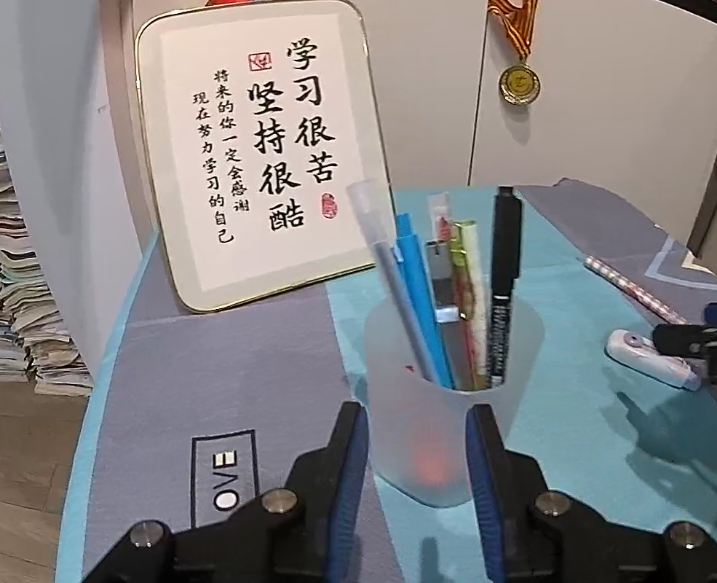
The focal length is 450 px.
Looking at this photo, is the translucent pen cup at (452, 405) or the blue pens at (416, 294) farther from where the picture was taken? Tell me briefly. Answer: The blue pens is the farther one.
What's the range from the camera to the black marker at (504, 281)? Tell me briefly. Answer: 0.190 meters from the camera.
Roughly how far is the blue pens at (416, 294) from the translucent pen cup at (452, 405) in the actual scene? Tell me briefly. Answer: My estimate is 0.055 meters.
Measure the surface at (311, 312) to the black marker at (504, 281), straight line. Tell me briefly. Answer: My estimate is 0.178 meters.
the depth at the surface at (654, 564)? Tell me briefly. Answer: Estimated at 0.053 meters.
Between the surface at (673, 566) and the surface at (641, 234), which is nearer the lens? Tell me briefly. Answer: Should be the surface at (673, 566).
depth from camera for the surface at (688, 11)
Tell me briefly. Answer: The surface at (688, 11) sits about 0.518 meters away.
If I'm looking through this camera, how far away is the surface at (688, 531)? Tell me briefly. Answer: Maybe 0.054 meters.
